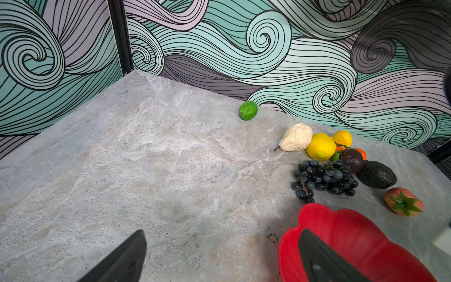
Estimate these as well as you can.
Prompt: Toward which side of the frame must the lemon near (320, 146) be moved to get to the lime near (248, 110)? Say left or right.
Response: left

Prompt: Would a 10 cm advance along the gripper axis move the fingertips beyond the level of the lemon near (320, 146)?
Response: no

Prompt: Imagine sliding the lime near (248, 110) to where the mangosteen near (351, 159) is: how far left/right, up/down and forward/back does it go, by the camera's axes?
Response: 24.9 cm right, then 13.0 cm down, then 7.7 cm back

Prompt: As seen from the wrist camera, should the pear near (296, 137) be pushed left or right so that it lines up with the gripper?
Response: left

